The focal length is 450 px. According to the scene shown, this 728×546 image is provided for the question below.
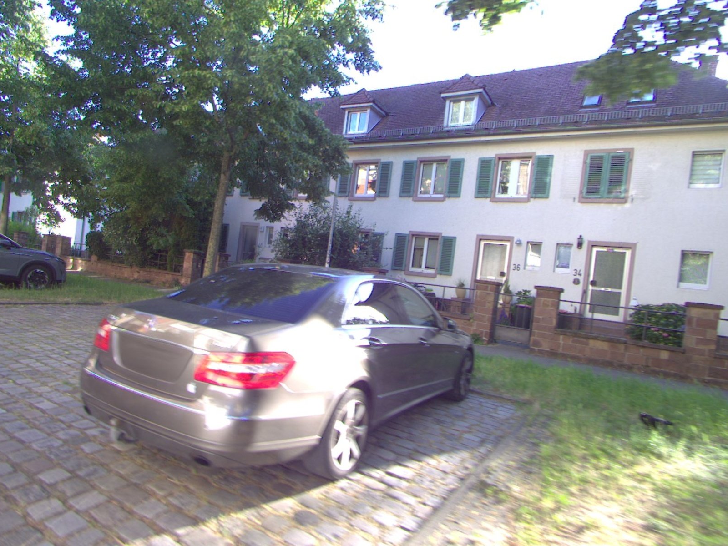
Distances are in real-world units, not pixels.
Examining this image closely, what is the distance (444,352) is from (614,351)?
6933 mm

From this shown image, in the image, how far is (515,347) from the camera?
11168 millimetres

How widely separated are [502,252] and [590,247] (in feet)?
8.92

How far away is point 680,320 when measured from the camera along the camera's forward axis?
11.7m

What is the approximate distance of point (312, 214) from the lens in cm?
1677

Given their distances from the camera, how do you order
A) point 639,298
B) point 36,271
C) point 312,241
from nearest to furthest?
point 36,271 < point 639,298 < point 312,241

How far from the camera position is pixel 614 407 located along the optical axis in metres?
5.62

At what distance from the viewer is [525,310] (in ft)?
43.3

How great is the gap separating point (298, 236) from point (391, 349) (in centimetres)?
1293

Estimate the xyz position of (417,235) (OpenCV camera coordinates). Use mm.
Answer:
(1997, -1350, 17092)

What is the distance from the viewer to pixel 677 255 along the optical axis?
12.8 m

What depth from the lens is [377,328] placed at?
365 cm

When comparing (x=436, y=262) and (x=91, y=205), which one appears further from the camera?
(x=91, y=205)

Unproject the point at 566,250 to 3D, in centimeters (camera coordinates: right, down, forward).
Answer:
(651, -70, 1459)

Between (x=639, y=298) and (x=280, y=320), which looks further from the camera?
(x=639, y=298)

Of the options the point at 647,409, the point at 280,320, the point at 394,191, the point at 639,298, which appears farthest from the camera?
the point at 394,191

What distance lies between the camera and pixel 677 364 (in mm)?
9325

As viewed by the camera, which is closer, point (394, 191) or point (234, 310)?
point (234, 310)

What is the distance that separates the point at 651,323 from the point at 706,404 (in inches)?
259

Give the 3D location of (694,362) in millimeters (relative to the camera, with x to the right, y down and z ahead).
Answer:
(6711, 1762, 9179)

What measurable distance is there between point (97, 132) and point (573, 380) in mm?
10293

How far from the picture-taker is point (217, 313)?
2.95 metres

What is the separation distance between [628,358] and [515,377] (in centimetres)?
437
